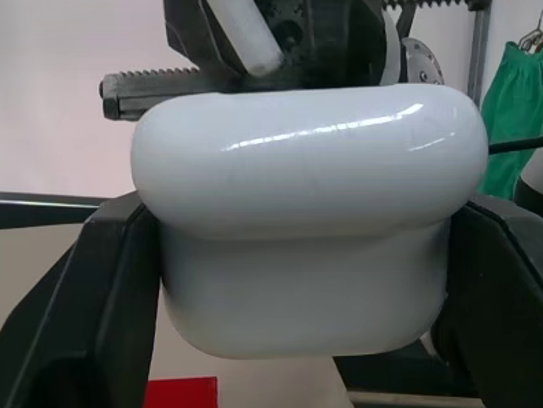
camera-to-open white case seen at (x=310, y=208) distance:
8 centimeters
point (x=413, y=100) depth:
8 centimeters
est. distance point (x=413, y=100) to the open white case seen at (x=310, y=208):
2 centimeters
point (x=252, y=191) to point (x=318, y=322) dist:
3 centimeters
